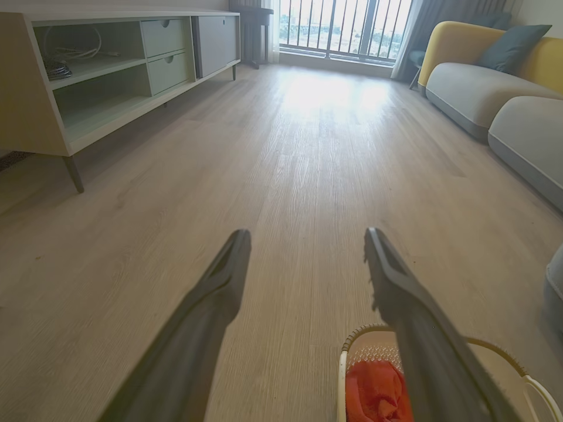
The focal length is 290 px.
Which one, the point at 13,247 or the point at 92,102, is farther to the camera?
the point at 92,102

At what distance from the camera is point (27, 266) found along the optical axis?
0.772m

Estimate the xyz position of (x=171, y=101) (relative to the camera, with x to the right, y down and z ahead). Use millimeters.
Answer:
(-723, -727, 1953)

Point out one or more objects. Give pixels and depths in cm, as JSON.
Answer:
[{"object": "basket", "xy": [505, 358], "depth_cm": 42.1}, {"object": "low media cabinet", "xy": [31, 77], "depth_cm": 77.4}]

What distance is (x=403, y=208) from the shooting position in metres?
1.041

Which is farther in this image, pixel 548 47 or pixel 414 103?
pixel 414 103

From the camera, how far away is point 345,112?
2.019 metres

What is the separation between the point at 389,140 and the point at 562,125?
2.620ft

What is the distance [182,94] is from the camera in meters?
2.085

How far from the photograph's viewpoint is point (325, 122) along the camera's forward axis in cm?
181.2

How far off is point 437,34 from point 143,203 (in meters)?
2.828

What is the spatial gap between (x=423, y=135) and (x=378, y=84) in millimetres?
1576

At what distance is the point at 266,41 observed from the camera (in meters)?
3.210

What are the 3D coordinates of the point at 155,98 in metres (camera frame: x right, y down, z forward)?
(-0.571, -0.512, 1.352)

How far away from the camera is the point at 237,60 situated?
2.437 metres

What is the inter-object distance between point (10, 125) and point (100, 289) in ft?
1.868

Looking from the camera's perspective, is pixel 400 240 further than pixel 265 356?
Yes

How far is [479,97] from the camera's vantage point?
1.639 m
